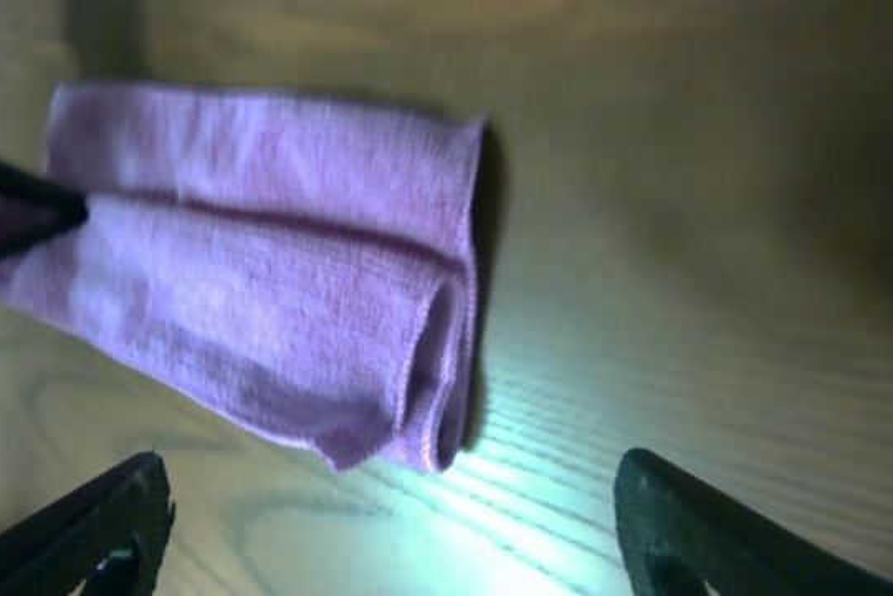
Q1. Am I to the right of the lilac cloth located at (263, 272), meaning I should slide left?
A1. yes

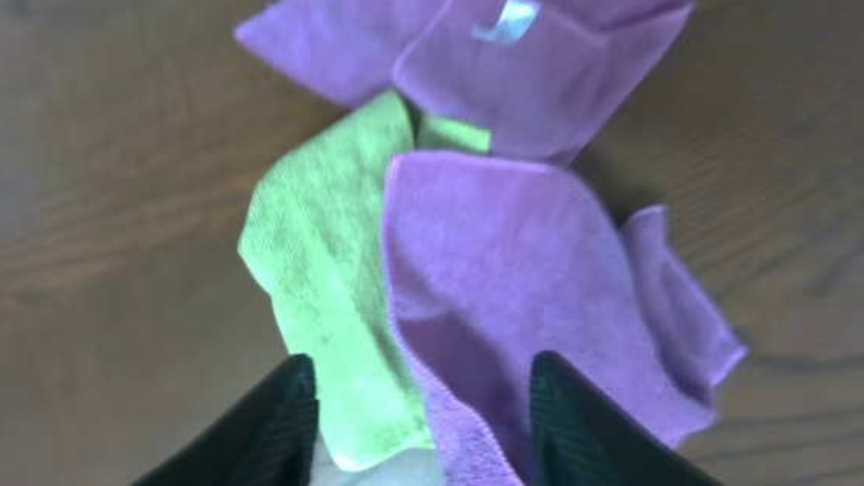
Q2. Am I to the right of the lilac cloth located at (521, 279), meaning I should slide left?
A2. no

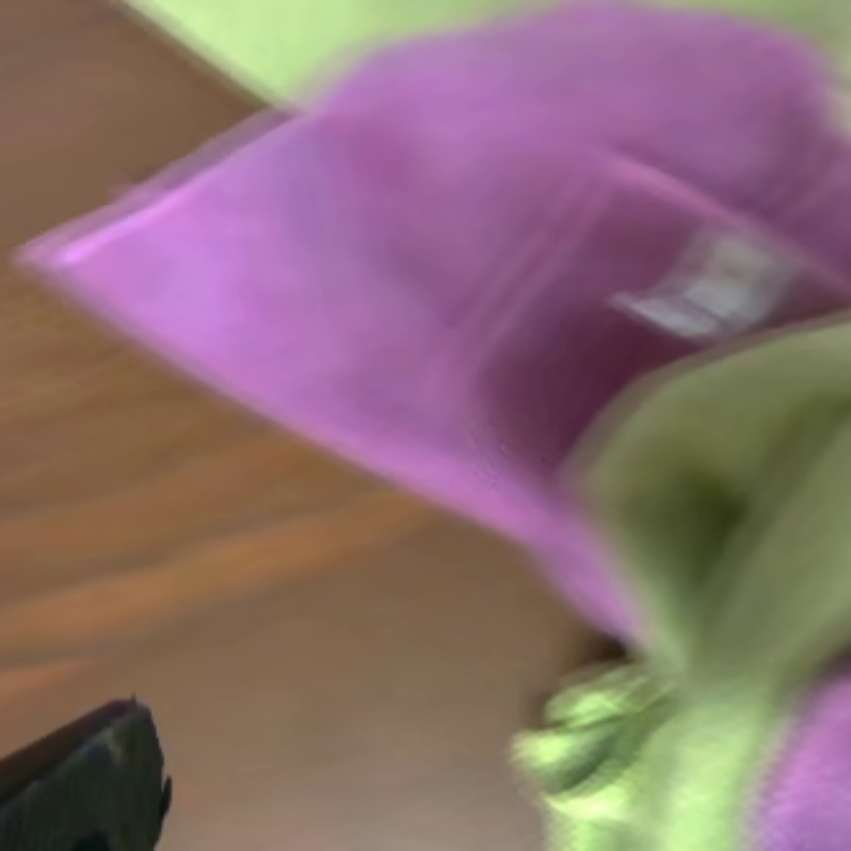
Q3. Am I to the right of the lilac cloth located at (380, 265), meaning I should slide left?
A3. yes

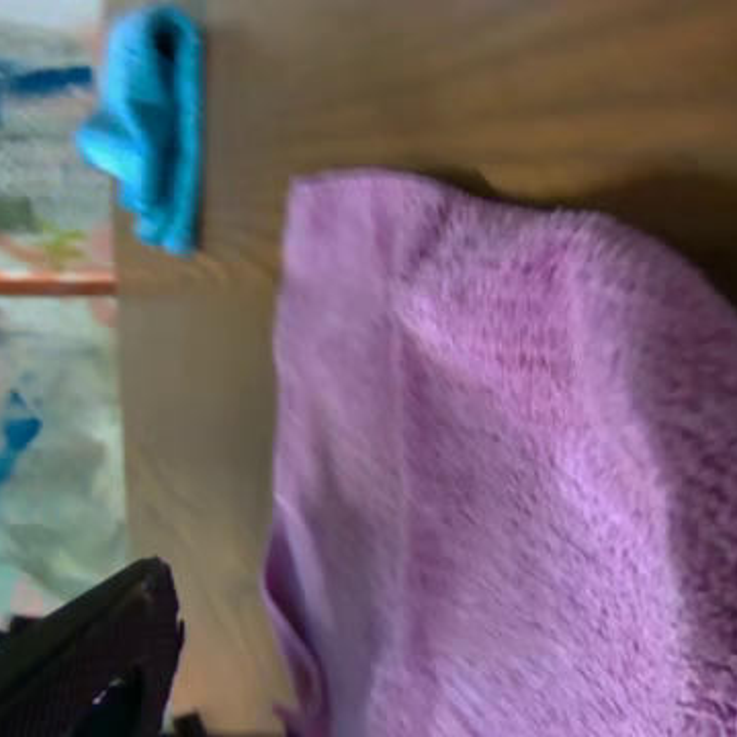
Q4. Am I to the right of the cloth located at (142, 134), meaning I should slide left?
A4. yes

